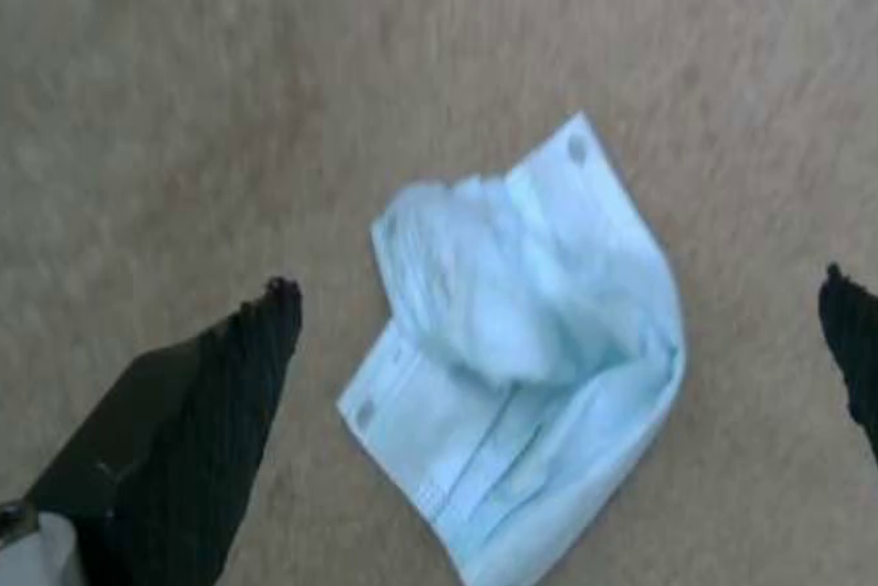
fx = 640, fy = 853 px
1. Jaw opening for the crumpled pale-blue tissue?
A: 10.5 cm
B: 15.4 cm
A
